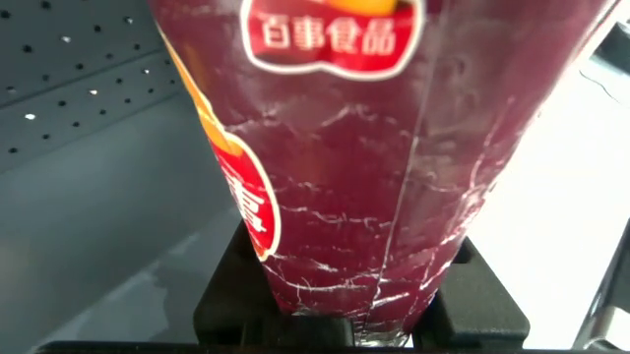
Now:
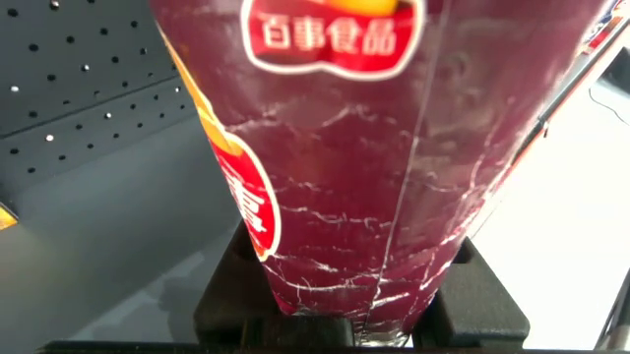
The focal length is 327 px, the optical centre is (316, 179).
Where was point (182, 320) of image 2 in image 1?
[176, 305]
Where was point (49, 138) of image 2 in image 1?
[29, 116]
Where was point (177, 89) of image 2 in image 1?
[167, 63]
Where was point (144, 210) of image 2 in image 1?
[134, 192]
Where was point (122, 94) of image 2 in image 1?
[107, 68]
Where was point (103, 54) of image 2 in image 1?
[85, 23]
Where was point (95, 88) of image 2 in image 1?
[77, 62]
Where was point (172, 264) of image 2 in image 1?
[165, 247]
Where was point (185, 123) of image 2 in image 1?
[175, 99]
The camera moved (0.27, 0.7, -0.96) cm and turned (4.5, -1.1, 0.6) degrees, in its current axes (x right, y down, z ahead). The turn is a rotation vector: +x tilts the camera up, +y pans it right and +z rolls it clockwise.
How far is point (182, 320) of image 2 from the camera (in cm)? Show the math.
In image 1: (176, 305)
Lens distortion: small
With the camera's turn undone = (176, 305) rotated by (-4.5, 1.1, -0.6) degrees = (180, 336)
Shift in y = 336 - 320 = 16 px
Pixels from centre = 336 - 179 = 157 px
Depth = (focal length * move down - pixels from centre * move ahead) / shift = (327 * 0.7 - 157 * (-0.96)) / 16 = (228.9 - (-150.72)) / 16 = 379.62 / 16 = 23.7 cm
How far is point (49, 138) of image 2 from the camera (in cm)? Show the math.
In image 1: (29, 116)
Lens distortion: small
With the camera's turn undone = (29, 116) rotated by (-4.5, 1.1, -0.6) degrees = (43, 146)
Shift in y = 146 - 138 = 8 px, too small to triangulate
Estimated depth ≈ 28.5 cm
